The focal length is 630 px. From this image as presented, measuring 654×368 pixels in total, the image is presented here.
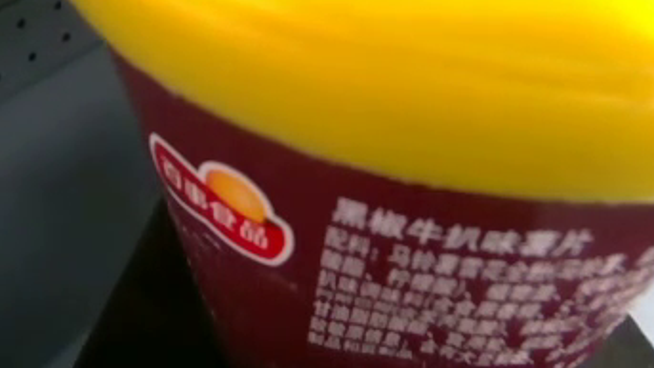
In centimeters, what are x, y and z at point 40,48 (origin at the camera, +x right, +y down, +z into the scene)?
(-16.7, -7.9, 35.0)

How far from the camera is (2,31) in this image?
1.066 feet

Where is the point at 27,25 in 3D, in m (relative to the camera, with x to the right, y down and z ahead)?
(-0.168, -0.089, 0.335)

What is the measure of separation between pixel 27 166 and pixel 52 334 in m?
0.098

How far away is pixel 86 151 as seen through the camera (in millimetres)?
336

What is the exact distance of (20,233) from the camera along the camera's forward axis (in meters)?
0.300

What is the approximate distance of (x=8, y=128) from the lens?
334 millimetres

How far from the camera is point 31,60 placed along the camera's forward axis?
34.8 centimetres

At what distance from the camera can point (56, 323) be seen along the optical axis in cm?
27.8

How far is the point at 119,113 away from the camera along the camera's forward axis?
1.168ft

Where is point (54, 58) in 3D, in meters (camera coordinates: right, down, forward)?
(-0.163, -0.075, 0.359)

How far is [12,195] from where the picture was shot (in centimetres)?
31.1

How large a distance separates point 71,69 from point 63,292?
0.490 ft

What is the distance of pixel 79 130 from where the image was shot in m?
0.343
